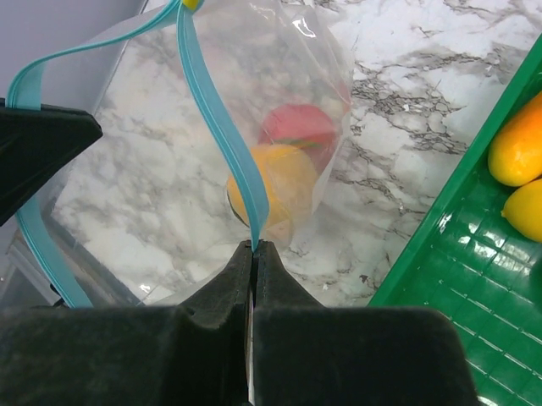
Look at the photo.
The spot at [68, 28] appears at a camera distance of 527 millimetres.
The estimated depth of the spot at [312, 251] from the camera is 397 millimetres.
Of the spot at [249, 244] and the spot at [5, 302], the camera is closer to the spot at [249, 244].
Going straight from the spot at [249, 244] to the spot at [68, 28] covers 588 millimetres.
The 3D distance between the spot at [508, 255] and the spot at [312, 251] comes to 197 millimetres.
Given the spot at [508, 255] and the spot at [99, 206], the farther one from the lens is the spot at [99, 206].
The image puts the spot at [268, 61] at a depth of 445 millimetres.
